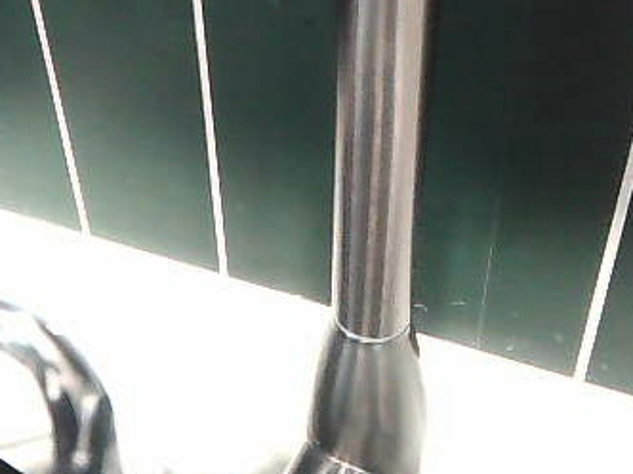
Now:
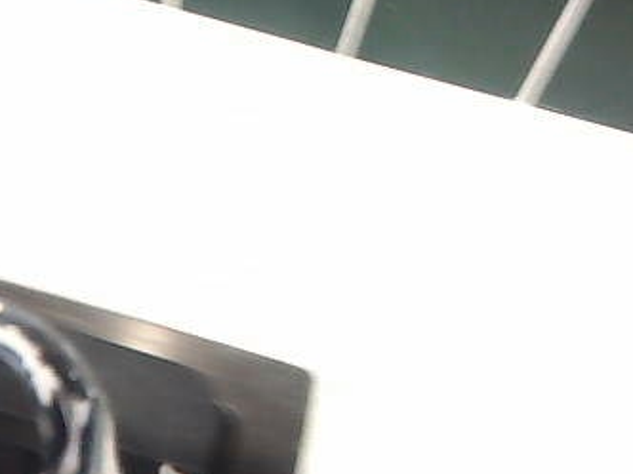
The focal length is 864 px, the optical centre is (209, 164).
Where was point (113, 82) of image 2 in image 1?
out of view
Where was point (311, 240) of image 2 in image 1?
out of view
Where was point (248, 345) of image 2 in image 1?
out of view
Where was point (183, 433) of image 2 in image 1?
out of view
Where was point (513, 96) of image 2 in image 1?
out of view
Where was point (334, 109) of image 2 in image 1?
out of view
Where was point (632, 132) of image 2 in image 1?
out of view
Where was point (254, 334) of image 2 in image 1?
out of view
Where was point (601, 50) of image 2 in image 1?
out of view
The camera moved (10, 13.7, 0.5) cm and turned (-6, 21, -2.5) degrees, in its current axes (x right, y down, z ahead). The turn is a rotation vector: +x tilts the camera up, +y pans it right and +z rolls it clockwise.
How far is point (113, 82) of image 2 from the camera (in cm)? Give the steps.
Match in image 1: out of view, so can't triangulate
Depth ~ 38.1 cm
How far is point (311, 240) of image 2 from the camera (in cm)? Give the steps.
Match in image 1: out of view, so can't triangulate
Depth ~ 36.1 cm
